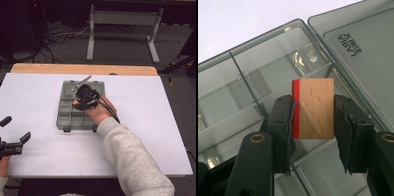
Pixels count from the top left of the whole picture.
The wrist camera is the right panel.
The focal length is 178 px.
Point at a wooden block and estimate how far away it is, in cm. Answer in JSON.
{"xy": [312, 110], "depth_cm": 9.1}
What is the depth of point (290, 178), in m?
0.146
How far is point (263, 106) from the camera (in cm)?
12.5
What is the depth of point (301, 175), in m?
0.147
